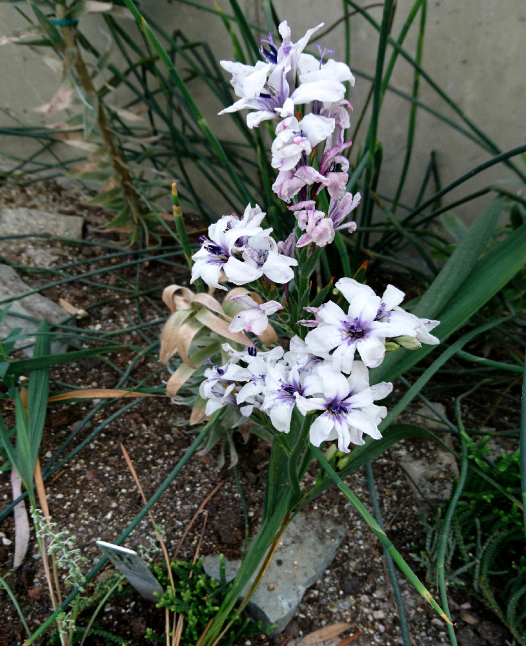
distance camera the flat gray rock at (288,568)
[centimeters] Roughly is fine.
44

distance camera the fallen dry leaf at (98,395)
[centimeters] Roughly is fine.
50

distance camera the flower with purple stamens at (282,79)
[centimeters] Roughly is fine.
29

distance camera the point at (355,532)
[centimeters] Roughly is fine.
46

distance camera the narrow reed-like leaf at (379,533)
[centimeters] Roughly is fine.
32

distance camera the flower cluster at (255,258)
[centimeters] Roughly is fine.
31

